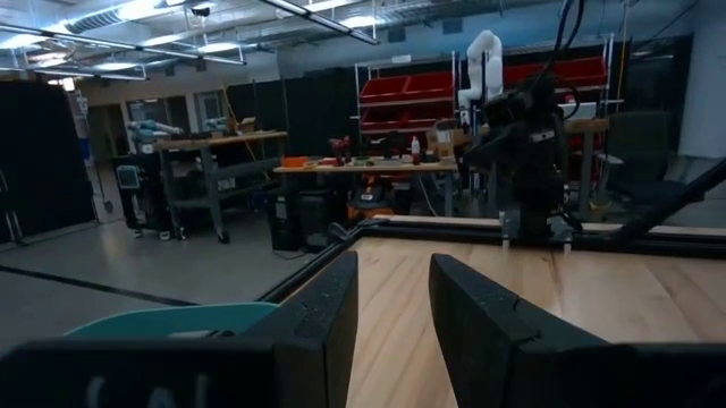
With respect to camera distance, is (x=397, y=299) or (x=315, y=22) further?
(x=315, y=22)

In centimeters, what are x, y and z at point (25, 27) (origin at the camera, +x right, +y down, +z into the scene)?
(-398.4, -210.7, 427.7)

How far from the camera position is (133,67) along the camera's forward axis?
5.097 meters

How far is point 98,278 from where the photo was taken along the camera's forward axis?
2.824m

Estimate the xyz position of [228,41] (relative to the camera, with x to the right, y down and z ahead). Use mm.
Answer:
(-1924, -2336, 5131)

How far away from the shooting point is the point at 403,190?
3.161 m

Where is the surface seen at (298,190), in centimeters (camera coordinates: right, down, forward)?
(-58.2, -14.3, 322.4)

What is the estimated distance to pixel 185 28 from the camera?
4870 mm

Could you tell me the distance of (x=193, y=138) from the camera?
356.5cm

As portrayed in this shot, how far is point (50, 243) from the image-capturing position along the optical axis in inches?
148.56

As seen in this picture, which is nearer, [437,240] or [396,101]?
[437,240]

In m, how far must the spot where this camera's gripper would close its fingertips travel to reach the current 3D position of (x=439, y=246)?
0.659

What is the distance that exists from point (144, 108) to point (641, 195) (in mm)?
5770

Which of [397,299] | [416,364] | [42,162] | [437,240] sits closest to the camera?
[416,364]

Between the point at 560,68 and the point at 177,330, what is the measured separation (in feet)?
12.870

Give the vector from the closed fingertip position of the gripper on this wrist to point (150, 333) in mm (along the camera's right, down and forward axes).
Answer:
(-188, 86, 192)

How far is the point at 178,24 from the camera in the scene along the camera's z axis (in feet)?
15.946

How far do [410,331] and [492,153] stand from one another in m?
0.287

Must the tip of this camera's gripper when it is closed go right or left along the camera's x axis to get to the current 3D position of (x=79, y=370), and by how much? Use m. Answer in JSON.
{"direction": "left", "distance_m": 0.037}

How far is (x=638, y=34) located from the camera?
3726mm

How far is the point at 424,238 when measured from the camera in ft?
2.609

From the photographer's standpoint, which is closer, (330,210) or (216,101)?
(330,210)

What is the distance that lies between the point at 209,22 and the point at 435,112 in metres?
3.398

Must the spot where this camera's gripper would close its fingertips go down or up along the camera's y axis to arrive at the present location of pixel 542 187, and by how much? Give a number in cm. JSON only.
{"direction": "up", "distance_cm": 5.6}

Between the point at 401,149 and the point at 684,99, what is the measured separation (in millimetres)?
2958

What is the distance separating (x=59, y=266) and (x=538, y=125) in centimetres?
390.0

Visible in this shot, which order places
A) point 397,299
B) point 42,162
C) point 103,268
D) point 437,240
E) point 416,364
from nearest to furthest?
point 416,364 < point 397,299 < point 437,240 < point 103,268 < point 42,162
